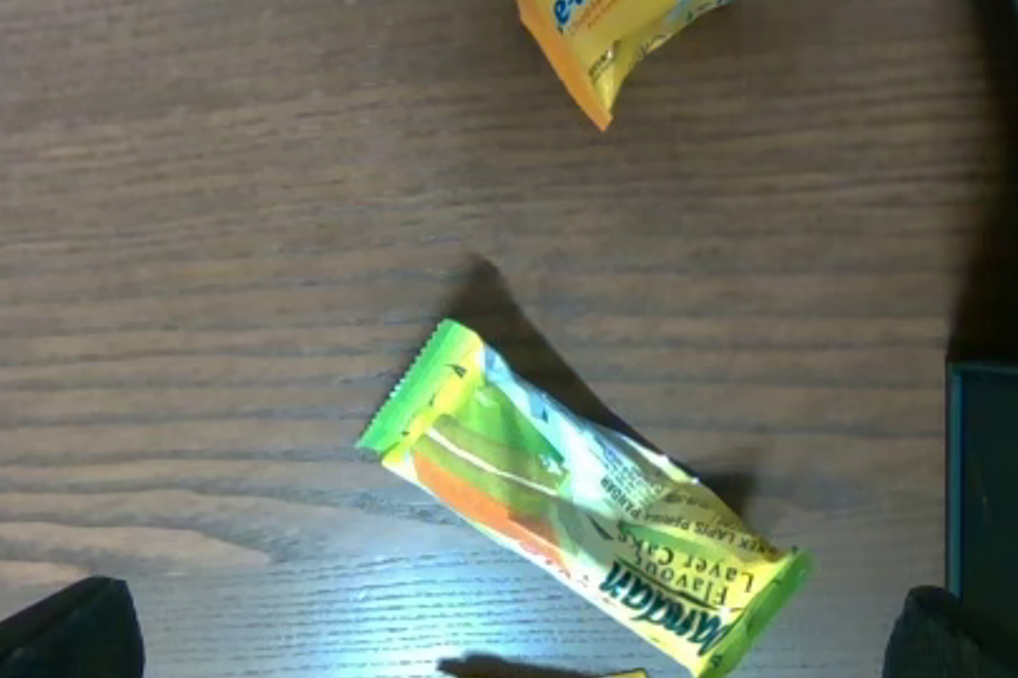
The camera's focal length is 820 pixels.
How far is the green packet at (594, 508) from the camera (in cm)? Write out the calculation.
Actual span ≈ 11.6 cm
Opposite edges: (410, 372), (759, 631)
Apparent span = √((759 - 410)² + (631 - 372)²) = 435 px
Distance from the camera = focal length × actual span / apparent span = 820 × 11.6 / 435 = 21.9 cm
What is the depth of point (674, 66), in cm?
23.9
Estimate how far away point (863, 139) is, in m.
0.236
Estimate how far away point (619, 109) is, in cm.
24.1
